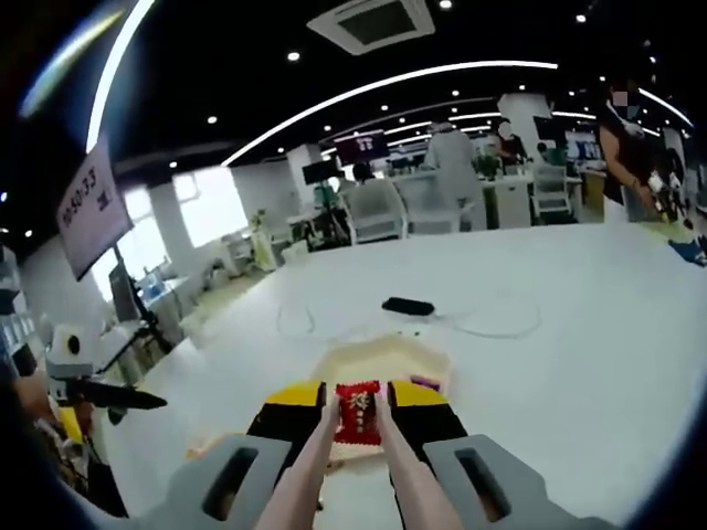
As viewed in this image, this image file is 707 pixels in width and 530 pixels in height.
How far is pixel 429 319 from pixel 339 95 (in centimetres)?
377.3

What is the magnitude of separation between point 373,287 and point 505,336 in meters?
0.366

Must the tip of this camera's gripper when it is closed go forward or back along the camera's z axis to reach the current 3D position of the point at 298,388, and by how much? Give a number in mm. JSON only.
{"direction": "back", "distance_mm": 37}

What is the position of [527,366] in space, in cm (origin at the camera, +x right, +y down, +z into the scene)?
(23.8, 12.9, 24.5)

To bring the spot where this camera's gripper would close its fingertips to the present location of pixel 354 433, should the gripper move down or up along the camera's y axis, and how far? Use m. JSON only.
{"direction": "down", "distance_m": 0.023}

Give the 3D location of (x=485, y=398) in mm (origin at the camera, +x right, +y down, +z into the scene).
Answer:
(161, 157, 233)

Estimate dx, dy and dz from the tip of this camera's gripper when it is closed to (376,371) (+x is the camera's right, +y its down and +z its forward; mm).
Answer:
(17, 92, 205)

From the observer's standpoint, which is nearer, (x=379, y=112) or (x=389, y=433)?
(x=389, y=433)

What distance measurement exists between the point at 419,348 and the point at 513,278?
30.9 cm

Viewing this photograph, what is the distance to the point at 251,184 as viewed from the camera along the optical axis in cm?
499.4

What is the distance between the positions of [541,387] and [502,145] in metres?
3.869

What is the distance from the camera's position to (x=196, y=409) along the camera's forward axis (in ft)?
1.042

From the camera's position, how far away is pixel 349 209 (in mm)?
2158

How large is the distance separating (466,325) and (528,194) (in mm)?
2456

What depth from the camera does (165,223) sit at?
3.359 metres

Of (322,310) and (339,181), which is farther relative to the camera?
(339,181)

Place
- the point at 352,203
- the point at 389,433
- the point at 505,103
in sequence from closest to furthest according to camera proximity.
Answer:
1. the point at 389,433
2. the point at 352,203
3. the point at 505,103

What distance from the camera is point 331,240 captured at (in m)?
3.807

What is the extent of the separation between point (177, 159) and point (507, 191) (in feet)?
16.701

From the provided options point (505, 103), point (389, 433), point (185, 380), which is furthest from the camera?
point (505, 103)

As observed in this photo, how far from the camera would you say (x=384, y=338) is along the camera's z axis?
0.365m

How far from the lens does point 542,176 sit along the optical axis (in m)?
1.811

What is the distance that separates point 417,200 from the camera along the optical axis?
5.378 ft

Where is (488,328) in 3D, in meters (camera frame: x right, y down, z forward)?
(0.223, 0.093, 0.346)

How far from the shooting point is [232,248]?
13.650 ft

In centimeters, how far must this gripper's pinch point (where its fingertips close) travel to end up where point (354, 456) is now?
15.0
